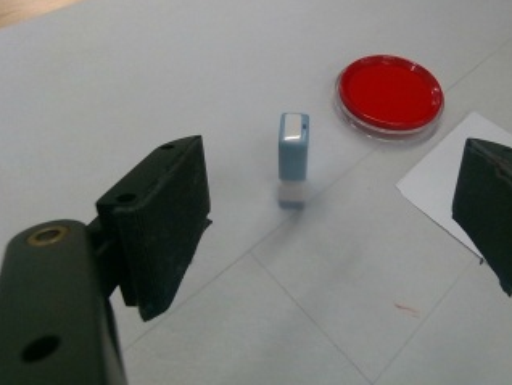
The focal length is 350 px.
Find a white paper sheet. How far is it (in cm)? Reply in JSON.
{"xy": [440, 182], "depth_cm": 22.9}
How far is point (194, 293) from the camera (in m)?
0.183
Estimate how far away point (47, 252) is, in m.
0.064
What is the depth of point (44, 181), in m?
0.214
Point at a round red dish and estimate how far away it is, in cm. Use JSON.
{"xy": [390, 94], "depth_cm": 25.4}
